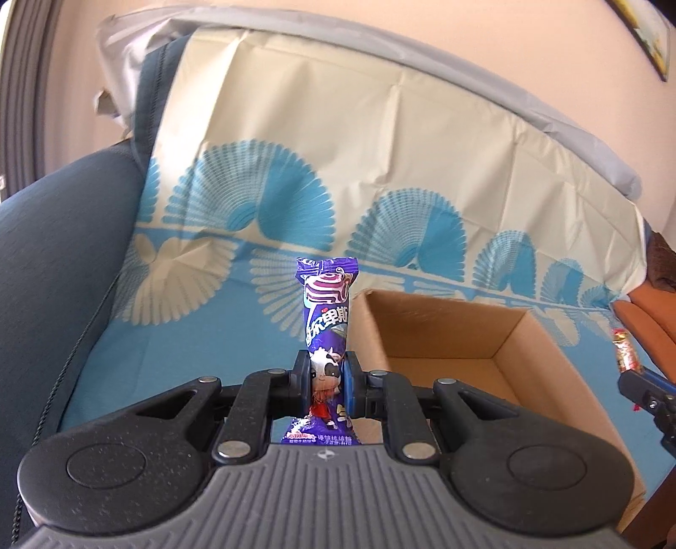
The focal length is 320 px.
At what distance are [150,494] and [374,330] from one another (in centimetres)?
25.2

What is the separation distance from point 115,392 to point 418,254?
0.525 meters

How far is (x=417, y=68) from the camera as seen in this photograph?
501 mm

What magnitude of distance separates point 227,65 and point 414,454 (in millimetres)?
568

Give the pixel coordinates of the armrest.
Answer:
(55, 254)

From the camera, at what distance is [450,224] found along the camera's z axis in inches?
22.61

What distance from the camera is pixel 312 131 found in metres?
0.479

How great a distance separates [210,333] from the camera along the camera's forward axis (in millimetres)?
382

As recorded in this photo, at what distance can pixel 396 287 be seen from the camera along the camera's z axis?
0.548 metres

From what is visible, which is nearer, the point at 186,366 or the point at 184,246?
the point at 186,366

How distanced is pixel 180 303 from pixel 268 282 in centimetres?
13.5

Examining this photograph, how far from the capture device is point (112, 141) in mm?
594

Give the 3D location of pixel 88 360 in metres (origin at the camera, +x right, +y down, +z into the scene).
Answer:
(-0.291, 0.095, 0.291)

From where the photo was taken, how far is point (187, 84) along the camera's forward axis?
0.409 m

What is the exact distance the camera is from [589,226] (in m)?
0.714

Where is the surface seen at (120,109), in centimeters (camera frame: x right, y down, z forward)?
(-38.1, -31.8, 41.7)

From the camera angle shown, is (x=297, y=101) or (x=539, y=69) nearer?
(x=297, y=101)

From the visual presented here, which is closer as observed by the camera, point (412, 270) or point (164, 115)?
point (164, 115)
